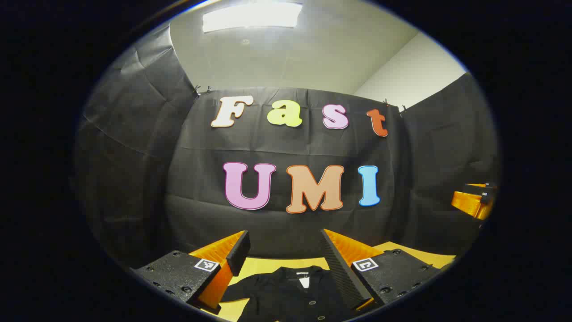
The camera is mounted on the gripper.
the spot at pixel column 319, row 171 ↔ the yellow tabletop at column 263, row 264 distance	65.0 centimetres
the spot at pixel column 171, row 201 ↔ the spot at pixel column 283, row 157 distance	79.0 centimetres
the spot at pixel column 323, row 183 ↔ the spot at pixel column 173, row 139 distance	101.4 centimetres
the spot at pixel column 270, row 134 ↔ the spot at pixel column 279, row 209 distance	49.0 centimetres
